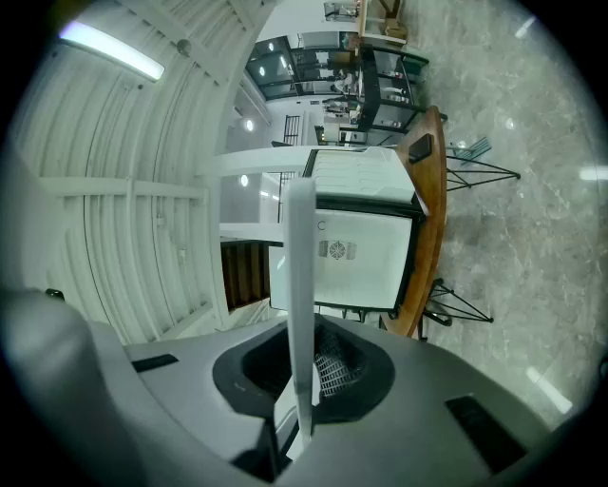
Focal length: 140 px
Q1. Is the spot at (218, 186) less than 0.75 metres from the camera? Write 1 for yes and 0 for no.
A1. 0

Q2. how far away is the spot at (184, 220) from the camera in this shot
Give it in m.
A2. 1.53 metres

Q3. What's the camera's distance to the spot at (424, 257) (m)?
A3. 0.43 metres

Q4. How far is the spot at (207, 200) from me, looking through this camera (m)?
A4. 1.61 metres

